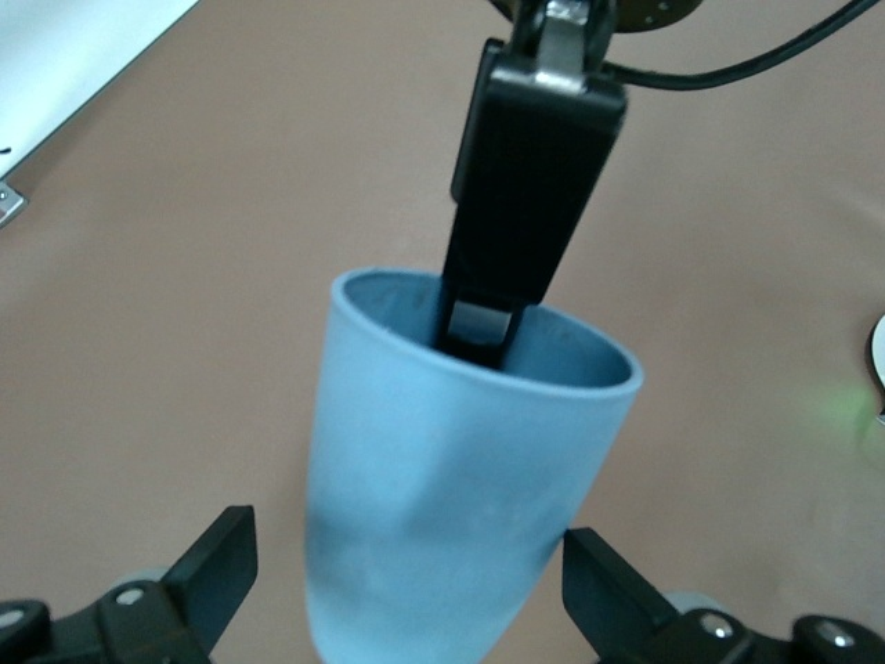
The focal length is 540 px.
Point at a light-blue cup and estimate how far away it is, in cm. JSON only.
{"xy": [452, 466], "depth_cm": 12.9}
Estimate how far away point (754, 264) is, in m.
0.679
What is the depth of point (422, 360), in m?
0.121
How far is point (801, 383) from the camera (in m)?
0.653
